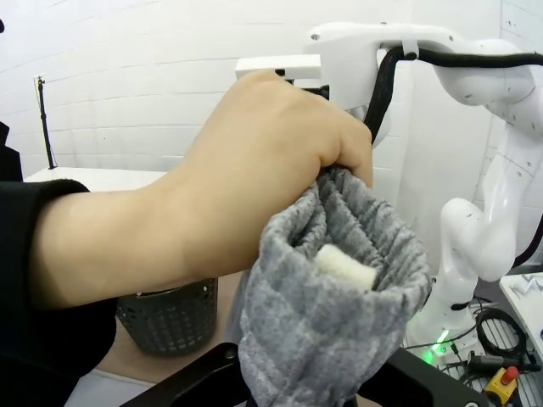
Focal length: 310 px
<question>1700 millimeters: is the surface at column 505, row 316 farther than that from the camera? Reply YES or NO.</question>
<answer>NO.</answer>
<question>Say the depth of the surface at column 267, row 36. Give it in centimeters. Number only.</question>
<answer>155.2</answer>
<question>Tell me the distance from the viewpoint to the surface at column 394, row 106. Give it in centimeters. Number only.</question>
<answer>153.2</answer>
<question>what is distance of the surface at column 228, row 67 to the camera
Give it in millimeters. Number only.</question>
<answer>1635</answer>
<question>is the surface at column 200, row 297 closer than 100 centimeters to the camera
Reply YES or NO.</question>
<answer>YES.</answer>
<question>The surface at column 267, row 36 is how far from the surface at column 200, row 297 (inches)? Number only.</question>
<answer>60.9</answer>
